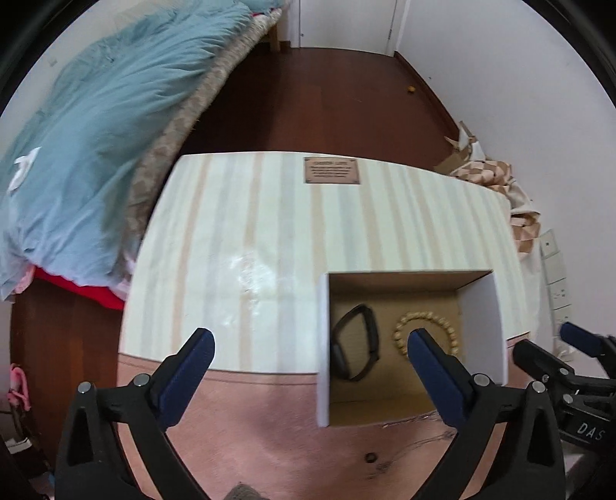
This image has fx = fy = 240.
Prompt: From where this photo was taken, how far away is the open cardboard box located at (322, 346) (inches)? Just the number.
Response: 6.4

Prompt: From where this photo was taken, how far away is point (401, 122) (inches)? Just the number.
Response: 40.2

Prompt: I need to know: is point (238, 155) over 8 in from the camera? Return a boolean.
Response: True

